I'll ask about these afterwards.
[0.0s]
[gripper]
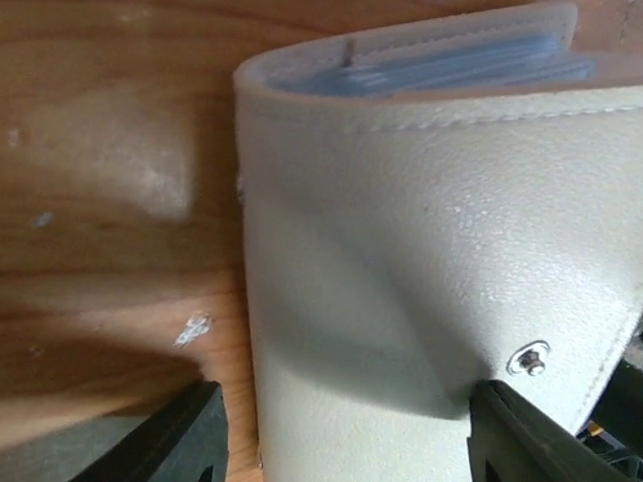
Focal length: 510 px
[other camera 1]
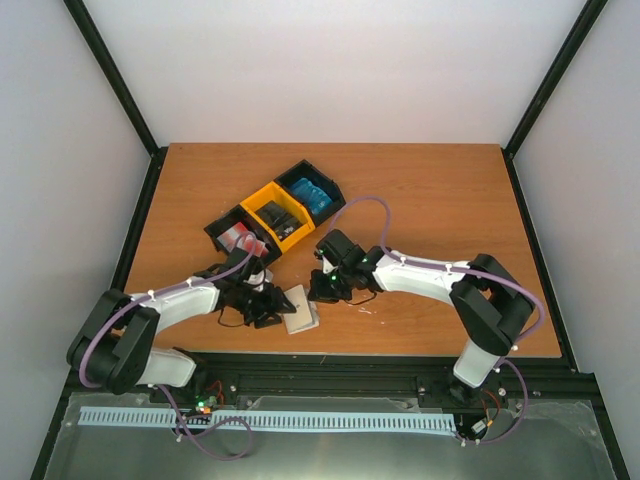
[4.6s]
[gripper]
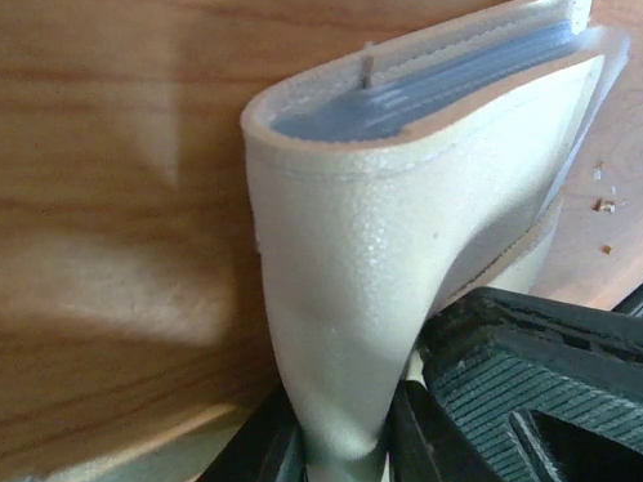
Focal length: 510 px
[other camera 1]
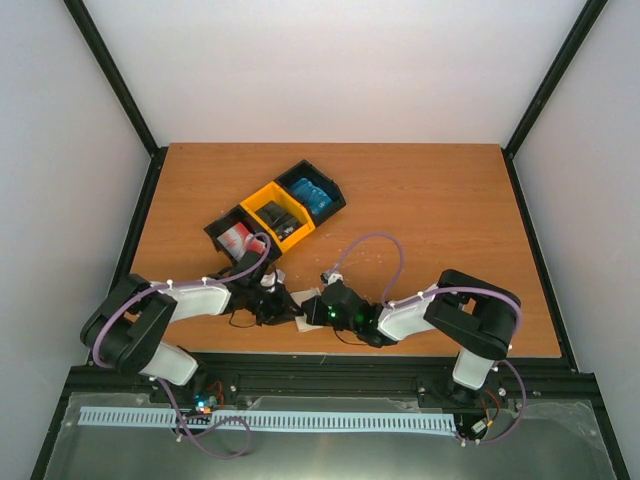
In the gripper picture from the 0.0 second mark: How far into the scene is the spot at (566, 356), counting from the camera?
0.096 m
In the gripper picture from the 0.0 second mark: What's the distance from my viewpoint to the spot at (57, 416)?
0.078 m
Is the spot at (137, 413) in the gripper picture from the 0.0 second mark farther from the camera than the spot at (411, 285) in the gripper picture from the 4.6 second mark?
yes
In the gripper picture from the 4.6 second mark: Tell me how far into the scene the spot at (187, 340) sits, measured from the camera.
0.065 m
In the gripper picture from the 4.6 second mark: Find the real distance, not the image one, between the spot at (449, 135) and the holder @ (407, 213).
0.010 m
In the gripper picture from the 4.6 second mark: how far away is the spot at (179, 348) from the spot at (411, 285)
0.030 m
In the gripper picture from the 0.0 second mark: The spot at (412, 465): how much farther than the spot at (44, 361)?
0.037 m
